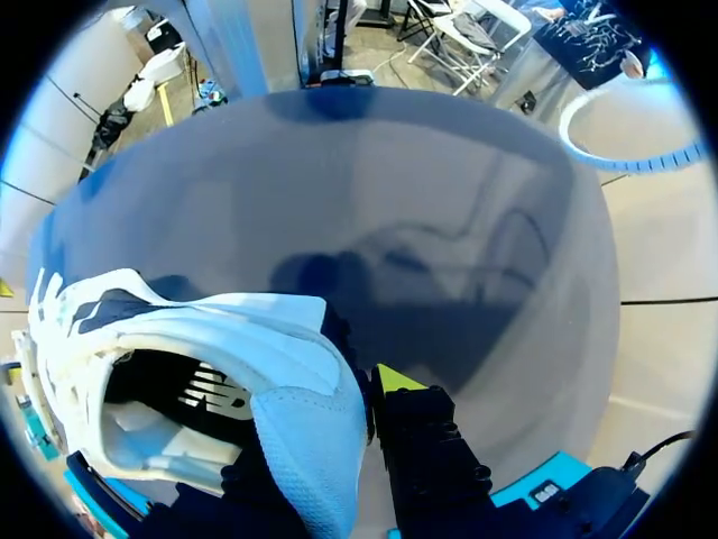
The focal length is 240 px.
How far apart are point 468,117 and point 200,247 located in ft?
1.25

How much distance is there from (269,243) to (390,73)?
1602 millimetres

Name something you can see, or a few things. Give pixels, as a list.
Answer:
- insole (192,393)

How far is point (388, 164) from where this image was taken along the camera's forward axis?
235mm

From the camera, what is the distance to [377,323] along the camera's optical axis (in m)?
0.22

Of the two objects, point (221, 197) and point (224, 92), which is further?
point (224, 92)

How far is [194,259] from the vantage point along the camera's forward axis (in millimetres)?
207

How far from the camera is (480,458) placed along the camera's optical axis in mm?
219

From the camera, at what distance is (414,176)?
0.777 ft

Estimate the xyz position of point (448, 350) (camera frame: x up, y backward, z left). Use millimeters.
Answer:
(-79, -225, -95)

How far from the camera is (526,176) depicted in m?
0.26

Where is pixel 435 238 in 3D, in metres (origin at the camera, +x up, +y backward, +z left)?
(0.038, -0.233, -0.081)

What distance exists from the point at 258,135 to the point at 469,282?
29.0 centimetres

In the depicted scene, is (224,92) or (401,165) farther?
(224,92)

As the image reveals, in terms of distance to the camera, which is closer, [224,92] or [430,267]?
[430,267]

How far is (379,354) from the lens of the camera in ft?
0.72

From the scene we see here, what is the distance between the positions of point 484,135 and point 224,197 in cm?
34.1

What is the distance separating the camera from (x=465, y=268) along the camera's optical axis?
0.768 ft
